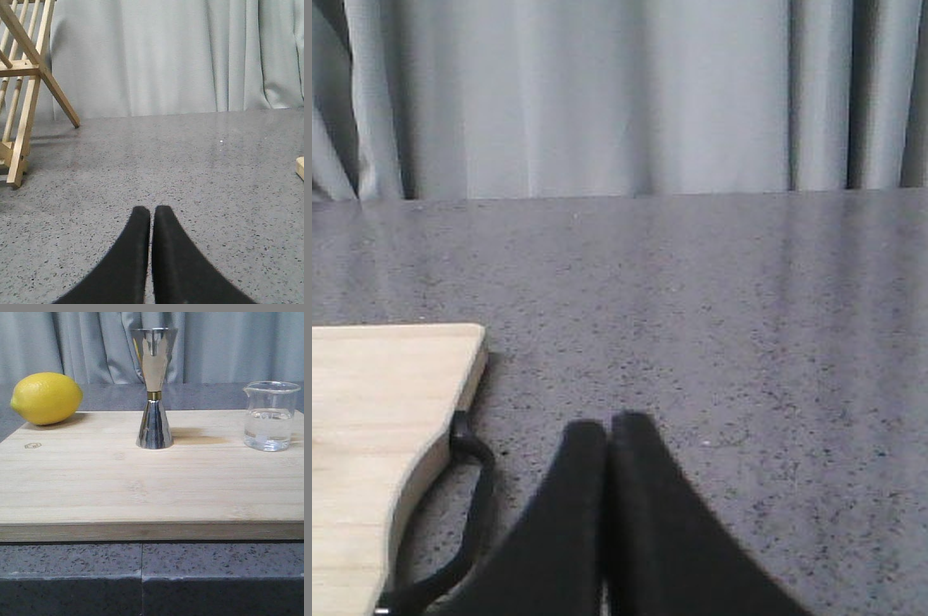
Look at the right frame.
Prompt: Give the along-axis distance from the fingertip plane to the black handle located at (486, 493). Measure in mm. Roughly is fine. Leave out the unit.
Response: 129

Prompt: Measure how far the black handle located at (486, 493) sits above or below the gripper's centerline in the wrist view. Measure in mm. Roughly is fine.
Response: 100 down

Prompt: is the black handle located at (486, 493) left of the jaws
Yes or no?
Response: Yes

